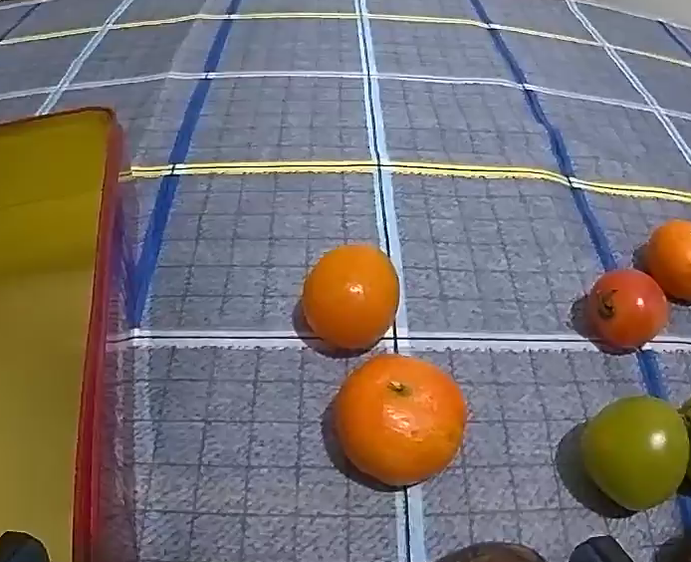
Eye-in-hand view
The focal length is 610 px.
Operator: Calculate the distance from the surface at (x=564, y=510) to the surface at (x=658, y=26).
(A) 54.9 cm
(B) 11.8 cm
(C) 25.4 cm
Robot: (A)
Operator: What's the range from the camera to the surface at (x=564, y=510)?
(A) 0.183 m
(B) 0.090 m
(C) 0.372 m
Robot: (A)
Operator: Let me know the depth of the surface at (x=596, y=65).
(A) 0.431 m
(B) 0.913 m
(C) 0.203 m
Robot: (A)
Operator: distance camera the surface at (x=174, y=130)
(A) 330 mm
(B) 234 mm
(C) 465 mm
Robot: (A)
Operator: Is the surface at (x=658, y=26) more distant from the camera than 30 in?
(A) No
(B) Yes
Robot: (A)
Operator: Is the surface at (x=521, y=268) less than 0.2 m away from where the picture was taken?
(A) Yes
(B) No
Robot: (B)
